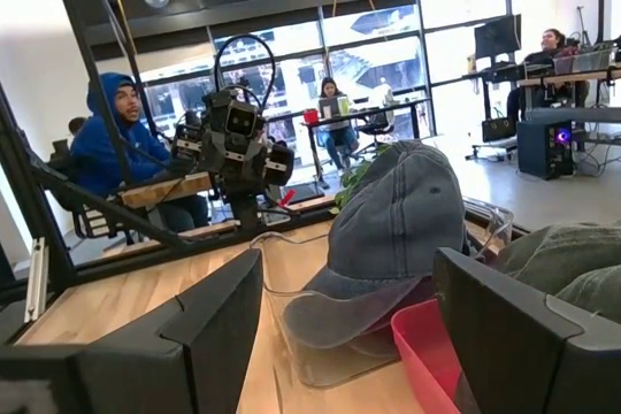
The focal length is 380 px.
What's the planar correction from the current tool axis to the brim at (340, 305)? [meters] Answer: right by 0.008, then down by 0.152
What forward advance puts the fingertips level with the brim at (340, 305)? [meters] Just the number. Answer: 0.195
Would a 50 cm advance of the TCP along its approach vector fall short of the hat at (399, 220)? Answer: Nope
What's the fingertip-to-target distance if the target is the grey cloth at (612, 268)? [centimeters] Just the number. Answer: 20.7
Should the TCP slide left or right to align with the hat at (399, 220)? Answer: right
